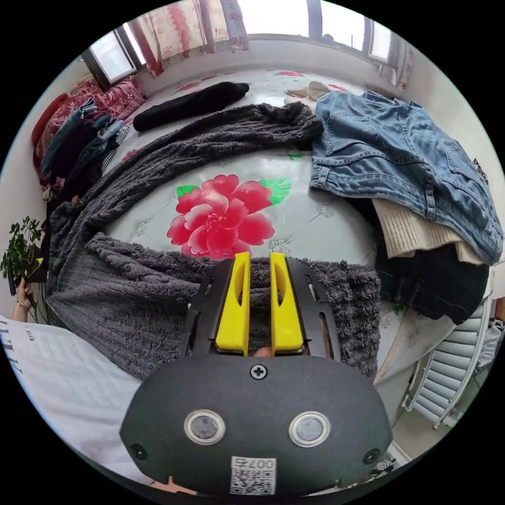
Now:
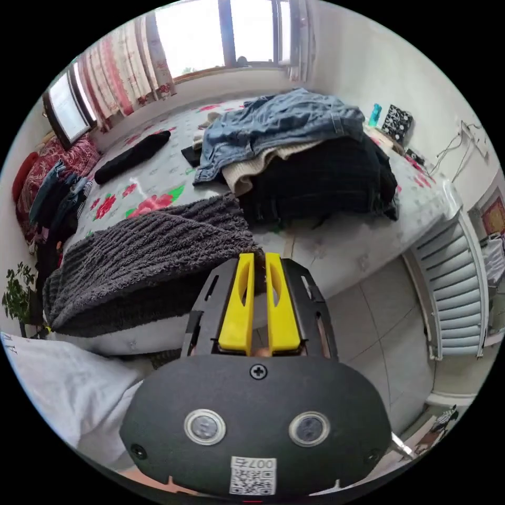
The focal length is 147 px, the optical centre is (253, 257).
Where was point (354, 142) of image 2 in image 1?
out of view
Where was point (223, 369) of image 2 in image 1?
on the gripper
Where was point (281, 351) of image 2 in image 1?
on the gripper
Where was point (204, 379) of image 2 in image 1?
on the gripper
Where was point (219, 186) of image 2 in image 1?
[348, 208]
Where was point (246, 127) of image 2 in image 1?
[427, 163]
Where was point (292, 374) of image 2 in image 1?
on the gripper
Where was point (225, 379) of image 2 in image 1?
on the gripper
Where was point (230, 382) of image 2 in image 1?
on the gripper
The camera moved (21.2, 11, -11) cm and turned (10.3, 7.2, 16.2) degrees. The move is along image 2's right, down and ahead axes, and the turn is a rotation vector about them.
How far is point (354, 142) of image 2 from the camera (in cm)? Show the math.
Same point in image 1: out of view, so can't triangulate
Depth ≈ 17.2 cm
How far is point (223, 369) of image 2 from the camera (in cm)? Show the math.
Same point in image 1: it moves with the camera, so can't triangulate
Depth ≈ 4.5 cm
